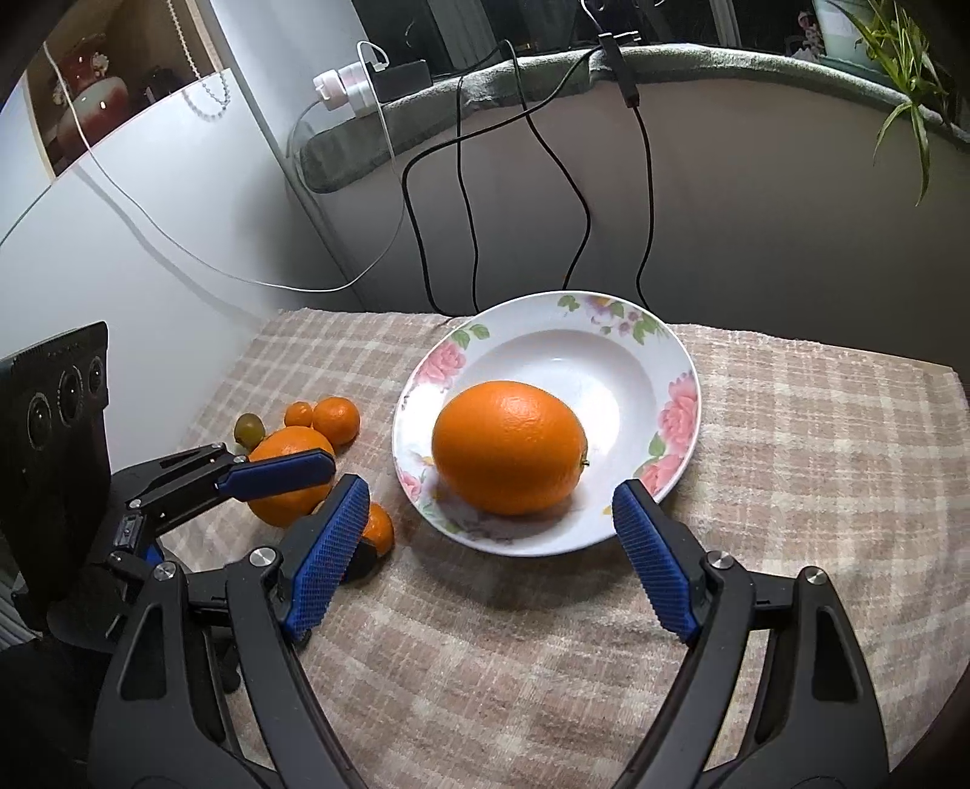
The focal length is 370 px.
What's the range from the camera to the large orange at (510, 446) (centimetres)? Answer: 15.0 centimetres.
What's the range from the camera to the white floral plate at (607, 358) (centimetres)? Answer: 22.9 centimetres.
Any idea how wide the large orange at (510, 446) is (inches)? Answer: 2.8 inches.
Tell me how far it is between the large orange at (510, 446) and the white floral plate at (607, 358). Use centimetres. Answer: 11.1 centimetres.
